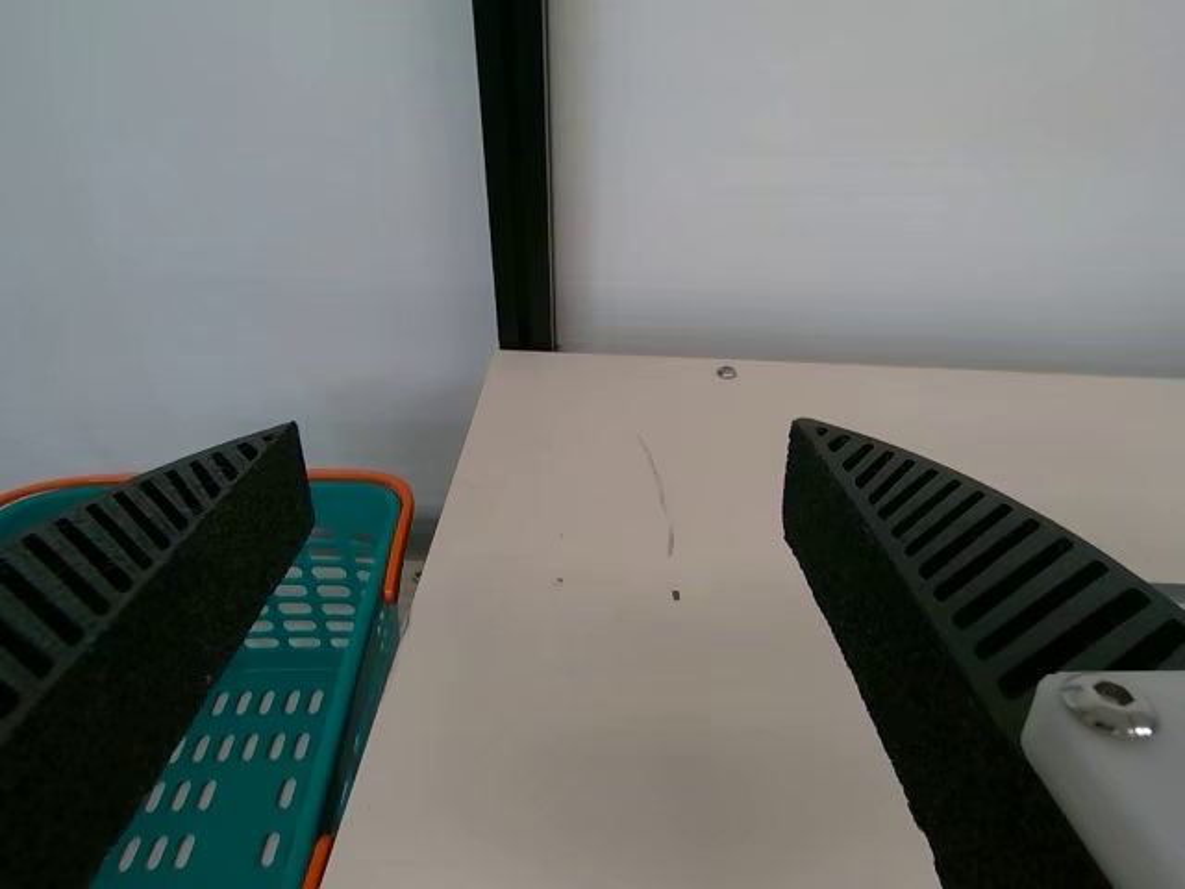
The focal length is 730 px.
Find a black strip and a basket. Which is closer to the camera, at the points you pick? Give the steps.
Black strip: pixel (504, 78), depth: about 43.5 cm
Basket: pixel (252, 788), depth: about 49.6 cm
Compare the depths: 43.5 < 49.6
Closer to the camera: black strip
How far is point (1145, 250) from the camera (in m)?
0.52
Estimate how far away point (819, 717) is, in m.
0.31
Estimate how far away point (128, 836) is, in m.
0.47
